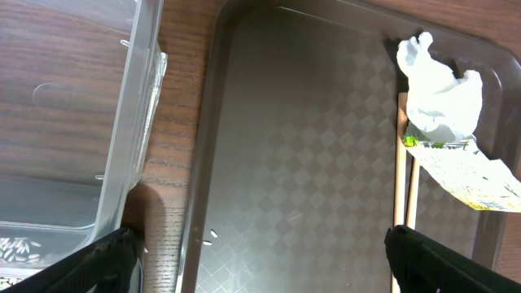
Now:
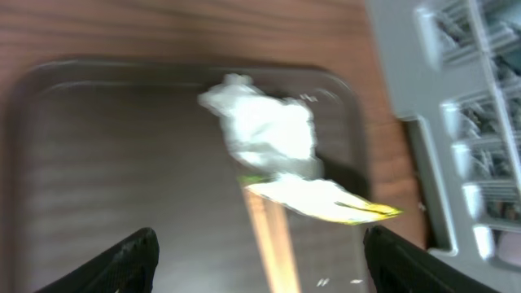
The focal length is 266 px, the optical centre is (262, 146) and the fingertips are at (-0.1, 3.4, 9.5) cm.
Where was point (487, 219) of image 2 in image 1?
out of view
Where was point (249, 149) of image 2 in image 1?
[420, 113]
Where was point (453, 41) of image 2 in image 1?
out of view
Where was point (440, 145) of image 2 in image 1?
out of view
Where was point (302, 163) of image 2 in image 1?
[466, 140]
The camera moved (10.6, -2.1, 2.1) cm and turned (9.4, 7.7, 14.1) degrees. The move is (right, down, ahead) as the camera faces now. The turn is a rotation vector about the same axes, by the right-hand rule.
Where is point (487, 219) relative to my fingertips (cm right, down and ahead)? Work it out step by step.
Match in image 1: out of view, so can't triangulate
Estimated depth: about 24.3 cm
Right of the camera: about 20.9 cm
Down from the camera: about 6.7 cm
From the fingertips = (right, down, depth) - fingertips = (20.9, 6.7, 24.3) - (-0.1, 3.4, 9.5) = (21.0, 3.3, 14.8) cm
Between the fingers? no
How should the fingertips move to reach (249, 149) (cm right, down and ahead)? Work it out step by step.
Match in image 1: (420, 113)
Lens distortion: small
Corrected for the turn = (420, 113) rotated by (-9.4, -7.7, -14.1) degrees = (367, 127)
Parallax in x = 367 - 249 = 118 px
Pixels from centre = 367 - 262 = 105 px
Depth = (focal length * move right - pixels from centre * move ahead) / parallax = (266 * 10.6 - 105 * 2.1) / 118 = (2819.6 - 220.5) / 118 = 2599.1 / 118 = 22.0 cm
Right of the camera = (x - centre x) * depth / focal length = (249 - 262) * 22.0 / 266 = -1.1 cm
Down from the camera = (y - centre y) * depth / focal length = (149 - 146) * 22.0 / 266 = 0.2 cm
From the fingertips = (right, down, depth) - fingertips = (-1.1, 0.2, 22.0) - (-0.1, 3.4, 9.5) = (-1.0, -3.2, 12.5) cm
Between the fingers? no
